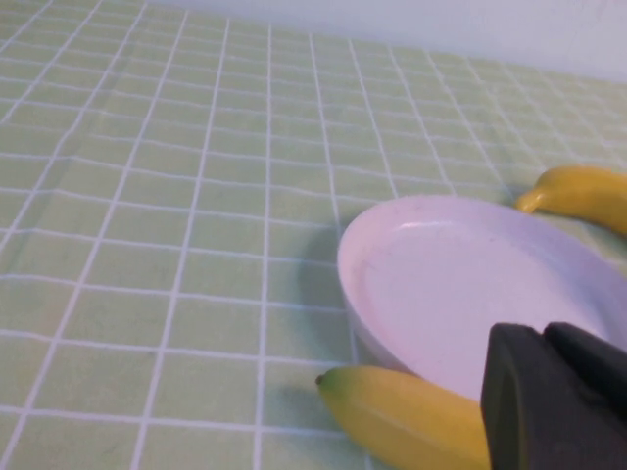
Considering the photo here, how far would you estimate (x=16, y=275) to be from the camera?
0.304 meters

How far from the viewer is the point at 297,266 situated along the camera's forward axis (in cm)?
35.0

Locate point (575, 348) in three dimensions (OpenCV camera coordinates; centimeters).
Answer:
(4.4, 1.7, 9.9)

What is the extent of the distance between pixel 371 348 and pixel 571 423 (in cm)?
22.3

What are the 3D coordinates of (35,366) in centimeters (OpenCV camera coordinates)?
(-12.0, 5.4, 26.1)

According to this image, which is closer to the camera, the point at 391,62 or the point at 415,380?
the point at 415,380

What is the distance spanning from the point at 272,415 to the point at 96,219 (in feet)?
0.550

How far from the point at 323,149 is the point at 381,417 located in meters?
0.281

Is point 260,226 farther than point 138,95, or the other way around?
point 138,95

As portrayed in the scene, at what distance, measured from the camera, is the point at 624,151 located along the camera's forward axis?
1.960 feet

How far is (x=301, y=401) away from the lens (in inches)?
10.70

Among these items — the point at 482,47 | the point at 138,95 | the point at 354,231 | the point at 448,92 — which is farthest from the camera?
the point at 482,47

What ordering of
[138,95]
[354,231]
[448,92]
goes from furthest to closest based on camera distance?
[448,92] → [138,95] → [354,231]

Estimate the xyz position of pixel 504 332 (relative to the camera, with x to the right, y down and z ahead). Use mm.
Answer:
(35, 16, 107)

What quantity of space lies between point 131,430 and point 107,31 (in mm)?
469

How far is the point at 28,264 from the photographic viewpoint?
0.312m

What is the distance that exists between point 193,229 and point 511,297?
19.7cm

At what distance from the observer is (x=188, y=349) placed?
285 millimetres

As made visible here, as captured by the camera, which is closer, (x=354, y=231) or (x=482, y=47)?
(x=354, y=231)

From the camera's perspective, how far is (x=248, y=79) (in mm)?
562

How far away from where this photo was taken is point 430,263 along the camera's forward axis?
37.1 cm

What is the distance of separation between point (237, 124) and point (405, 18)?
344 mm

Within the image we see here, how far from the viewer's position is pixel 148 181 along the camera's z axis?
0.394 m
